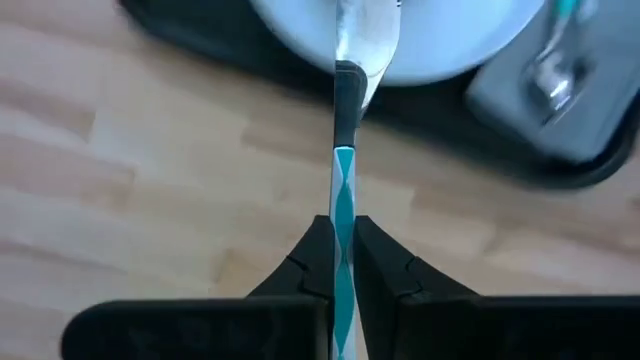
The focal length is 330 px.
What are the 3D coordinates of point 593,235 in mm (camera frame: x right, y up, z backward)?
(233, -48, -272)

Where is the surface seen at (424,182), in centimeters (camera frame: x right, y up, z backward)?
(9.0, -0.3, -27.3)

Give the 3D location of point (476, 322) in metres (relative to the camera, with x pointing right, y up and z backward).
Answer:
(0.018, -0.017, -0.038)

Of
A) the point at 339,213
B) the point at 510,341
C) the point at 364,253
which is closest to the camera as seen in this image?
the point at 510,341

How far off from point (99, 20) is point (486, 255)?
0.389 meters

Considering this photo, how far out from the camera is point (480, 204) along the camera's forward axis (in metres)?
0.273

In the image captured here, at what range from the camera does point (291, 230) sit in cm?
27.3

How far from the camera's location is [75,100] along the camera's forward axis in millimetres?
280

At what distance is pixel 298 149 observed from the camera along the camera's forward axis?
0.275 metres

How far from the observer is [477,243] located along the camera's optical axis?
0.272m

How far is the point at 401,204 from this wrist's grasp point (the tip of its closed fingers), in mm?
174

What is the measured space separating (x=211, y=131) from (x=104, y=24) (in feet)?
0.439

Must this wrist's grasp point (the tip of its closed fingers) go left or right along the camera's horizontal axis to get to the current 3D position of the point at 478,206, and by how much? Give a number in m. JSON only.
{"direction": "right", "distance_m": 0.125}

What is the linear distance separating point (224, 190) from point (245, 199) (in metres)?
0.020

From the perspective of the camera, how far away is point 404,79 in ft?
0.864

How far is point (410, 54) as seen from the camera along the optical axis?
26.9 centimetres

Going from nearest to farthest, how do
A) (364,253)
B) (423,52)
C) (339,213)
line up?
(364,253) < (339,213) < (423,52)

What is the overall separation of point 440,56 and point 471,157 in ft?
0.287

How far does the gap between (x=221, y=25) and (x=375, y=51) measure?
0.201 m

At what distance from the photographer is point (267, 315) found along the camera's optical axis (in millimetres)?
34

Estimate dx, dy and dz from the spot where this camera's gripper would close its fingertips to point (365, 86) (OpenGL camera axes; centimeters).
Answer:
(0.7, 5.3, -1.3)

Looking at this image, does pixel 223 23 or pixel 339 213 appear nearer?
pixel 339 213

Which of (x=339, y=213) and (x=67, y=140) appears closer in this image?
(x=339, y=213)

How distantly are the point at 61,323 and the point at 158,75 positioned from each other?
227 millimetres

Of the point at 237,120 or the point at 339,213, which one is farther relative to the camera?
the point at 237,120

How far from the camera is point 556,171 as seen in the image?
0.881 ft

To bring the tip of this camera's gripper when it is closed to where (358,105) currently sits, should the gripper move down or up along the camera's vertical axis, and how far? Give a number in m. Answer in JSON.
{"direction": "up", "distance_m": 0.046}
